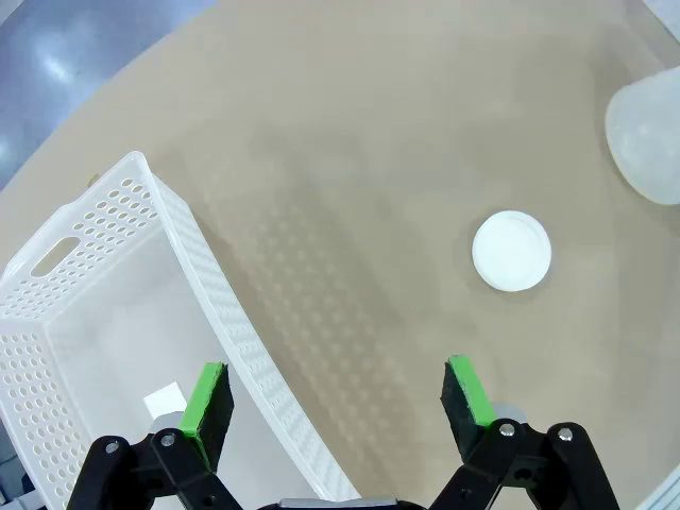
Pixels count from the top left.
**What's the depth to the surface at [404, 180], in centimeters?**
25.9 centimeters

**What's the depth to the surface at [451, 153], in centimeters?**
25.8 centimeters

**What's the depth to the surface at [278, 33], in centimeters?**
28.6 centimeters

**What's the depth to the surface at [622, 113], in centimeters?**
24.6 centimeters

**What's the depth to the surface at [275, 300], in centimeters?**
25.7 centimeters

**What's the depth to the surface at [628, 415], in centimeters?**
21.8 centimeters

